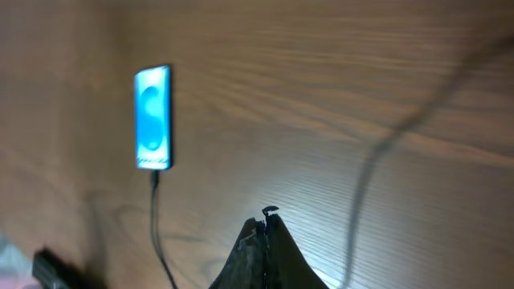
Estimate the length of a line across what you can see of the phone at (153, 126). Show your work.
True size ≈ 15.7 cm
Edges: (152, 67), (154, 169)
Size in pixels = sqrt((154 - 152)^2 + (169 - 67)^2) = 102 px
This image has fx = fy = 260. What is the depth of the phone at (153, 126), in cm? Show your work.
Distance from the camera = focal length * true size / size in pixels = 260 * 15.7 / 102 = 40.0 cm
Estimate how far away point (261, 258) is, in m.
0.067
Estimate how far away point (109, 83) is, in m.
0.464
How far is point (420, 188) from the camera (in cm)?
24.6
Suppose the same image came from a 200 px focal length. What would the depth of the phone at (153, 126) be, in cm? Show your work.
Distance from the camera = focal length * true size / size in pixels = 200 * 15.7 / 102 = 30.8 cm
